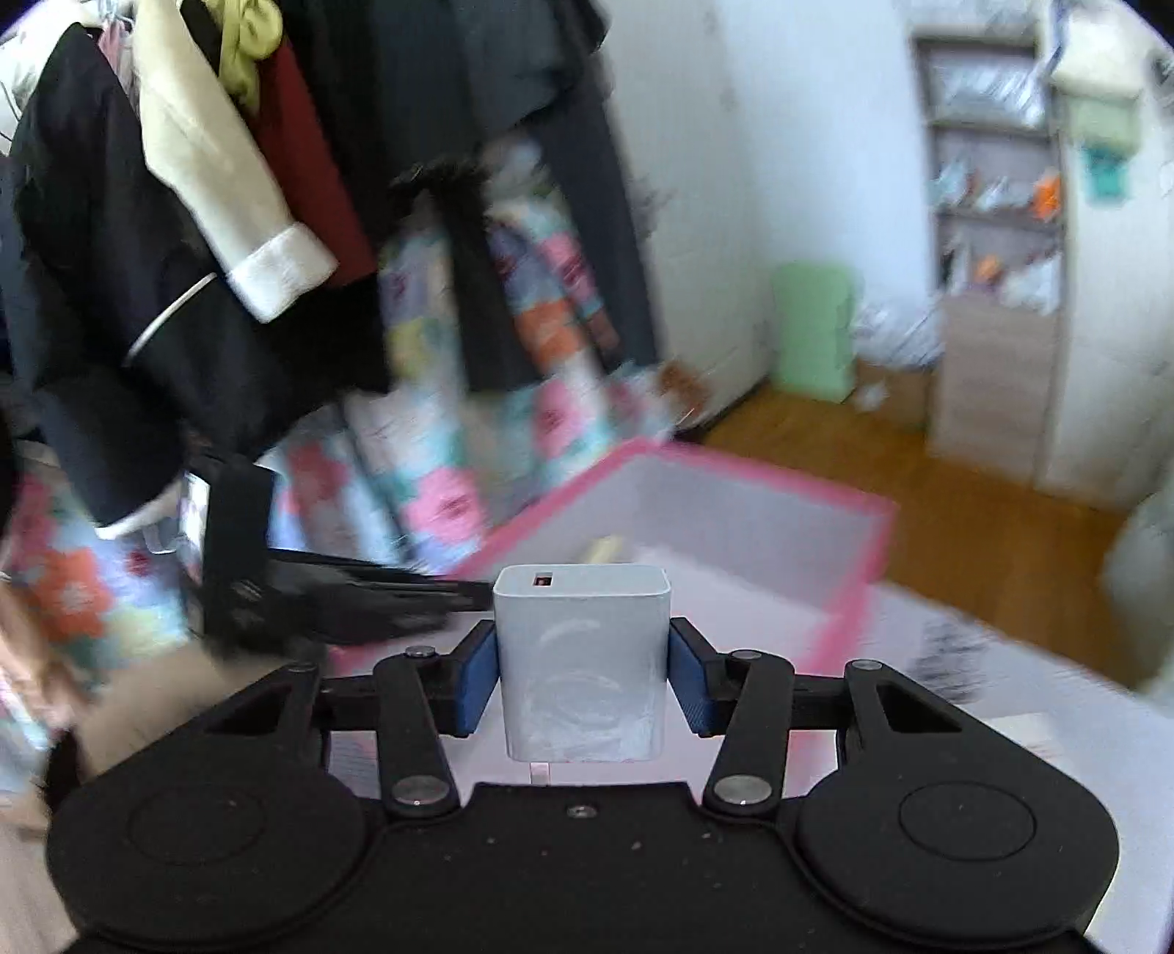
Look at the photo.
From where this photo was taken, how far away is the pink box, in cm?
37.4 centimeters.
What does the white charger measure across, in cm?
3.9 centimeters.
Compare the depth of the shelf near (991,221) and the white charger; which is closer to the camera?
The white charger.
